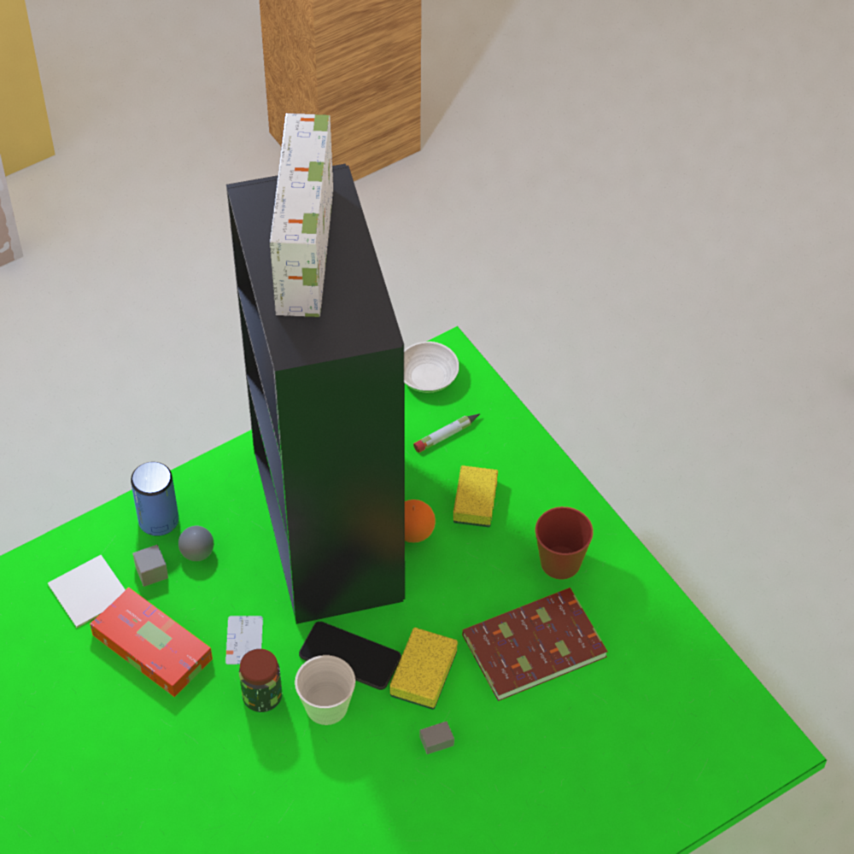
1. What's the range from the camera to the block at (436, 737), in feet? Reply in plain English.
The camera is separated from the block at (436, 737) by 10.1 feet.
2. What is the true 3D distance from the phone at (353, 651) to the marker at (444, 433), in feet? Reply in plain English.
The segment joining the phone at (353, 651) and the marker at (444, 433) has a length of 1.4 feet.
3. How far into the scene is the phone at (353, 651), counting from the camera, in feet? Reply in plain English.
The distance from the camera to the phone at (353, 651) comes out to 10.4 feet.
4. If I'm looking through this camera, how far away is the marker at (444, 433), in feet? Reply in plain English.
The camera sees the marker at (444, 433) at a depth of 11.2 feet.
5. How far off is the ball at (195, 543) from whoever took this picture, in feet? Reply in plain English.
Along the camera's viewing axis, the ball at (195, 543) is 10.6 feet out.
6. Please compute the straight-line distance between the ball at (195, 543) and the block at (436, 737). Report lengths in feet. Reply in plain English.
The distance of the ball at (195, 543) from the block at (436, 737) is about 1.7 feet.
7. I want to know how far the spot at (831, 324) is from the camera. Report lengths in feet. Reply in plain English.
Seen from the camera, the spot at (831, 324) lies at a depth of 14.5 feet.
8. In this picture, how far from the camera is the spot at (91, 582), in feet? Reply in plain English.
The distance from the camera to the spot at (91, 582) is 10.7 feet.
